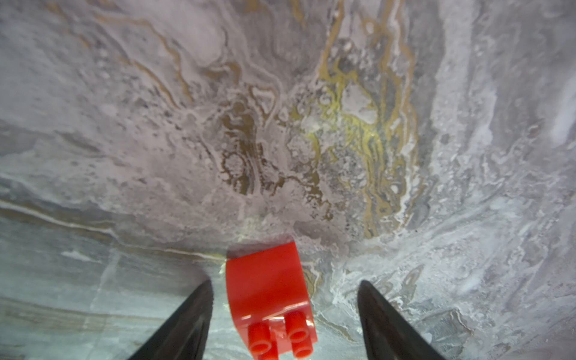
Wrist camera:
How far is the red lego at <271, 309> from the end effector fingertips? about 1.3 centimeters
